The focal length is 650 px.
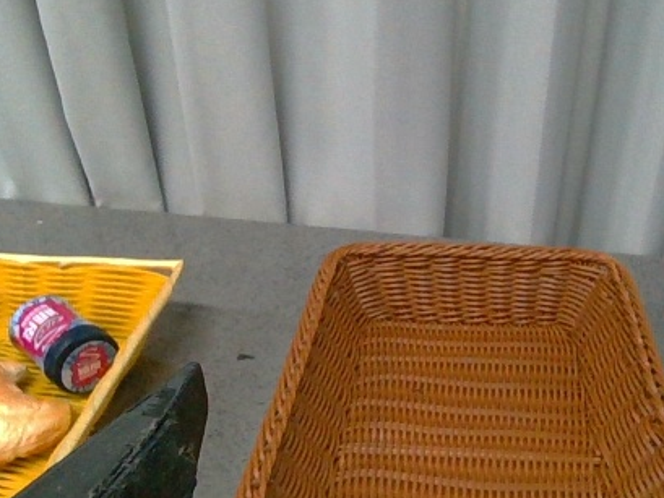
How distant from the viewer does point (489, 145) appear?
2.052 feet

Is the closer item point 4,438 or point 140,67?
point 4,438

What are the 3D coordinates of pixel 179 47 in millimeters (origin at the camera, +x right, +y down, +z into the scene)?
(-138, -185, 606)

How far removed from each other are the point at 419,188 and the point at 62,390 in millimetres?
365

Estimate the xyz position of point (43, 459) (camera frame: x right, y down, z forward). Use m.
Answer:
(-0.186, 0.137, 0.443)

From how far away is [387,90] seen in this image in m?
0.59

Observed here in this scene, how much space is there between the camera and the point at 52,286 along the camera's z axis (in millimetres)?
557

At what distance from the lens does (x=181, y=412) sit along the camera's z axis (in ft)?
0.30

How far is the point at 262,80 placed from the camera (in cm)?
62.7

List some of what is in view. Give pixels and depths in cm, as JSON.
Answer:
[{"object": "basket", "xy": [275, 420], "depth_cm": 38.3}]

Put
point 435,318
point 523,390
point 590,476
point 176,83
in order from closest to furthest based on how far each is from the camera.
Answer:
point 590,476
point 523,390
point 435,318
point 176,83

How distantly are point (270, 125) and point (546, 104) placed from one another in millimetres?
271

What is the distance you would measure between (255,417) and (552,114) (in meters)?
0.38

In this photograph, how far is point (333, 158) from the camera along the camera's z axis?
2.196ft

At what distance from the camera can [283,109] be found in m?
0.66

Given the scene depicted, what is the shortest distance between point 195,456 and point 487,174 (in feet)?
1.92

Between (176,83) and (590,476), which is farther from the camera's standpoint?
(176,83)

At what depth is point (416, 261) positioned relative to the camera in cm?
52.8
